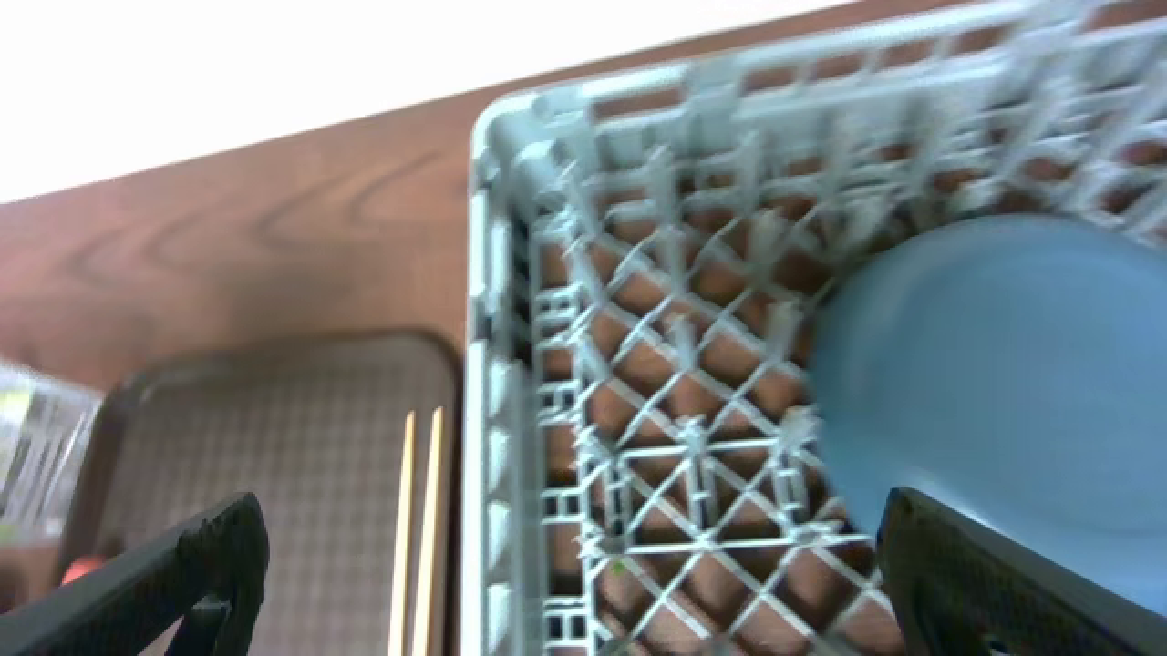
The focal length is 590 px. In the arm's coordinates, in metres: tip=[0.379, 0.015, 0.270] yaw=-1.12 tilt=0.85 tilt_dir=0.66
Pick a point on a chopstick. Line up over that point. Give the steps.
Chopstick: at (423, 604)
Spot straight below the gripper: (685, 565)
Offset right in the image ≈ -0.161 m
Offset up in the image ≈ -0.023 m
Image right, in the arm's axes = (cos(yaw), sin(yaw)) = (cos(-1.12), sin(-1.12)) = (0.436, -0.900)
Image up, in the arm's axes = (-sin(yaw), cos(yaw)) = (0.900, 0.436)
Move = offset right × image right + offset up × image up = -0.161 × (0.436, -0.900) + (-0.023) × (0.900, 0.436) = (-0.091, 0.135) m
New position = tip + move = (0.379, 0.015) + (-0.091, 0.135) = (0.288, 0.150) m
Distance to move = √((-0.091)² + 0.135²) = 0.163 m
Lined up to begin with (within 0.02 m)? 0.163 ≥ 0.02, so no
